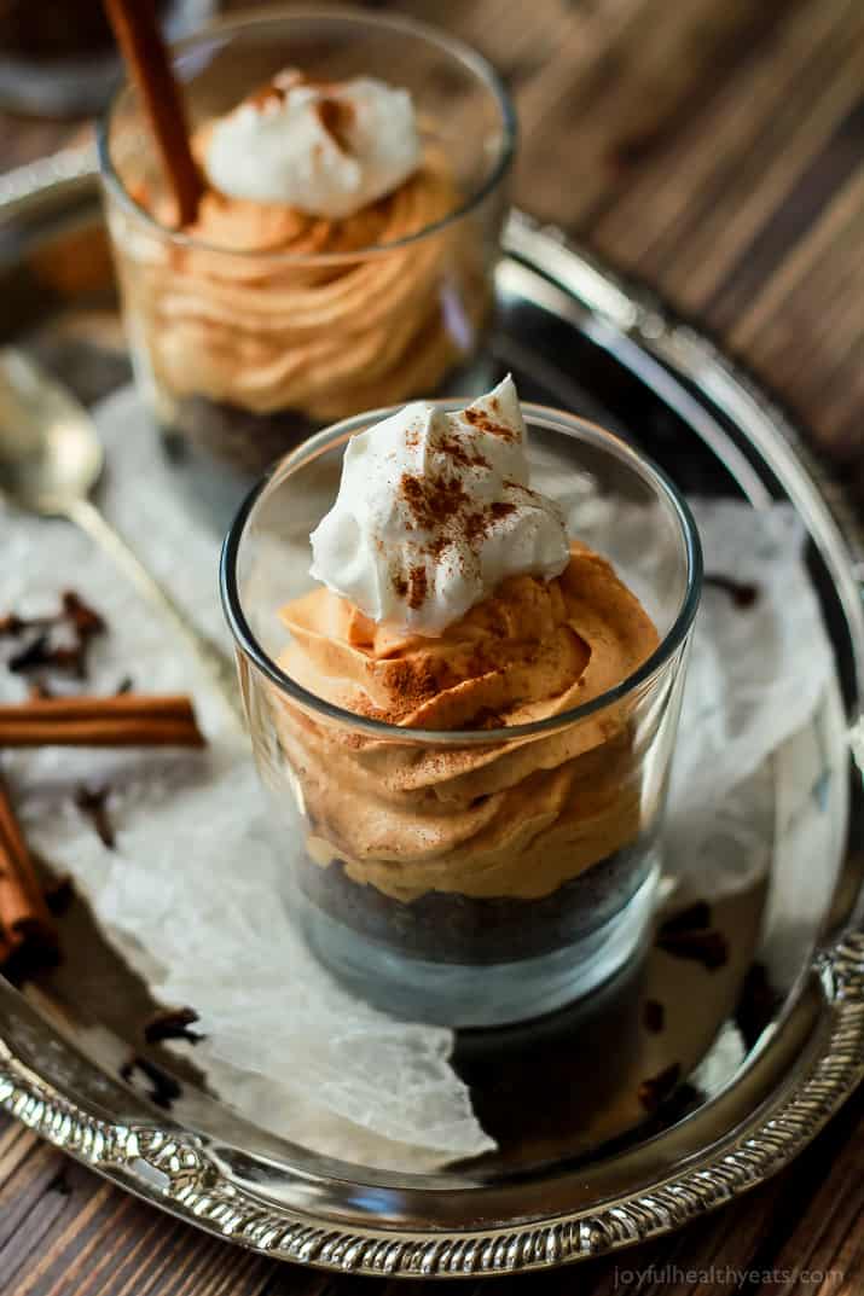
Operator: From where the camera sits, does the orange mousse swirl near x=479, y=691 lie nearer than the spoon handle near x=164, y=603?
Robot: yes
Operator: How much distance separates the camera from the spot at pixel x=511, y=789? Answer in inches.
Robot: 13.8 inches
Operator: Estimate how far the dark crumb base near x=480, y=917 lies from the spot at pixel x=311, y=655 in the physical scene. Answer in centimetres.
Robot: 5.0 centimetres
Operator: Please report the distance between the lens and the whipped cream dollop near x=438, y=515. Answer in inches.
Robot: 14.0 inches
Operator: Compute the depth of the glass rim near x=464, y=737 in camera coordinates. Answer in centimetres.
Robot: 33.6 centimetres
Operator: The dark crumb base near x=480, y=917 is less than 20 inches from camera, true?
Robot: yes
